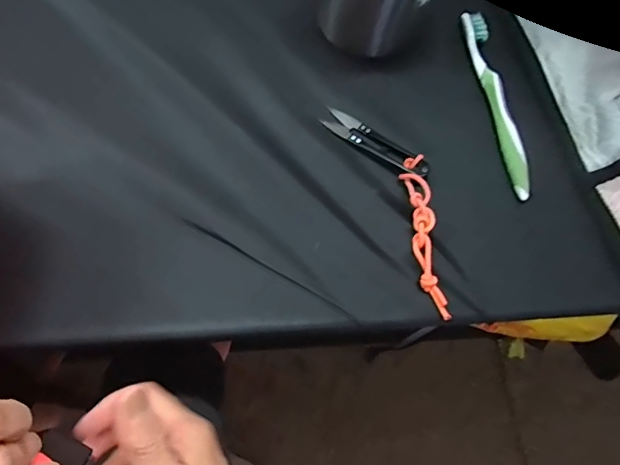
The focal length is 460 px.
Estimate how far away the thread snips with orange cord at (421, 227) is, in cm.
36.4
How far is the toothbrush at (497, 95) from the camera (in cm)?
39.5
